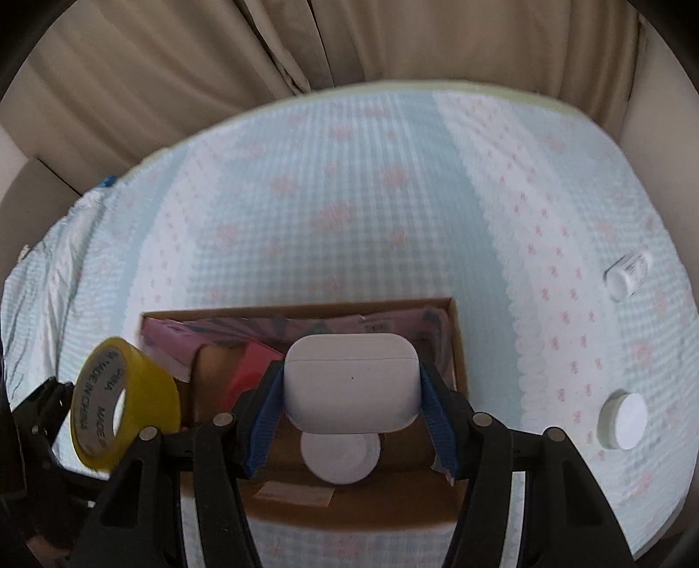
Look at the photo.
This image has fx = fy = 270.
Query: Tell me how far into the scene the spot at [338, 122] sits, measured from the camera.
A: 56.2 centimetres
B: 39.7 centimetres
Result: B: 39.7 centimetres
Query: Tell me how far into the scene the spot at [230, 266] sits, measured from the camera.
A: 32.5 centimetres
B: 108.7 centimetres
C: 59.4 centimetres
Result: A: 32.5 centimetres
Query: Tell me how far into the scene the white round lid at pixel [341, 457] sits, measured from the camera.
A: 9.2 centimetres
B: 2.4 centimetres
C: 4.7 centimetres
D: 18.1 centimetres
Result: D: 18.1 centimetres
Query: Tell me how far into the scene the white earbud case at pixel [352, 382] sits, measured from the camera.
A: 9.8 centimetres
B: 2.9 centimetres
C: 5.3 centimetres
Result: A: 9.8 centimetres
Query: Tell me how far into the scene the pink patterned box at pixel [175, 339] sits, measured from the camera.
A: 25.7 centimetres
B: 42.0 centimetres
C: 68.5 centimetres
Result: A: 25.7 centimetres
